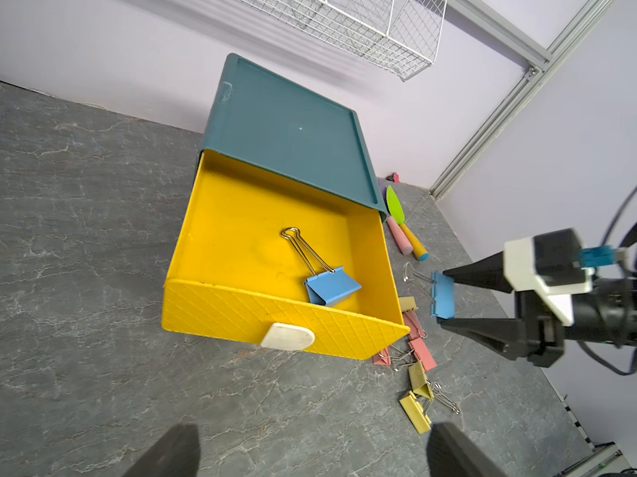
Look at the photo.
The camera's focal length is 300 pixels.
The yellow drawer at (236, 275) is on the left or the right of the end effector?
left
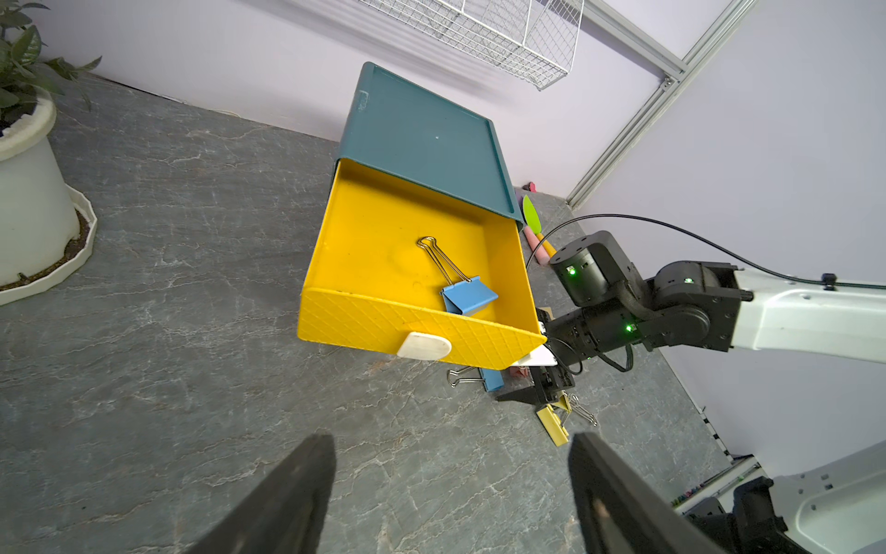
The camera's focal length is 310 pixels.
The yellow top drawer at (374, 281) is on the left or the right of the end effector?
left
